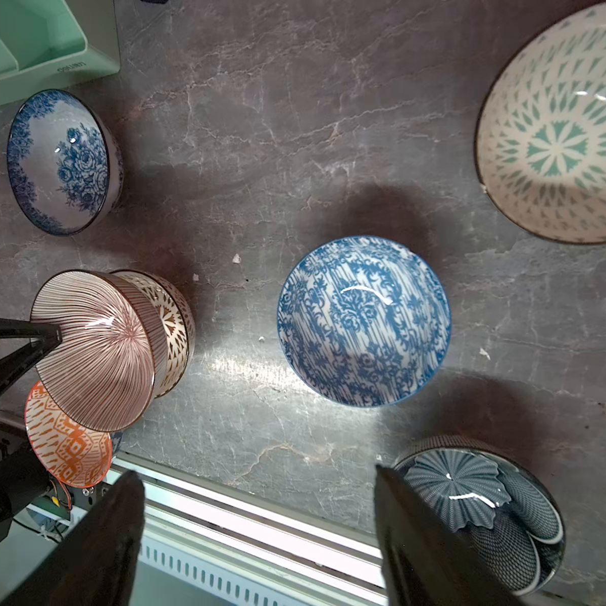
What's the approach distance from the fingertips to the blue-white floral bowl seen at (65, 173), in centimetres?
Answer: 30.4
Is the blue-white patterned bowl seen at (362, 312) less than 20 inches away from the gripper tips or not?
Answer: yes
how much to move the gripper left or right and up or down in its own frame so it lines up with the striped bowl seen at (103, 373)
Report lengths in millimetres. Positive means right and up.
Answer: -130, -96
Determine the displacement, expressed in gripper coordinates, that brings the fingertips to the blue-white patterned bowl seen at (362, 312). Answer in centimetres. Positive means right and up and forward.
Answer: 9.0, -5.1, 18.9
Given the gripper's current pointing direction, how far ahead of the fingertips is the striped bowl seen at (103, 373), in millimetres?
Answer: 169
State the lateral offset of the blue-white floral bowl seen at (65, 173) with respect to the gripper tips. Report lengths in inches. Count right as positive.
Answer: -7.8
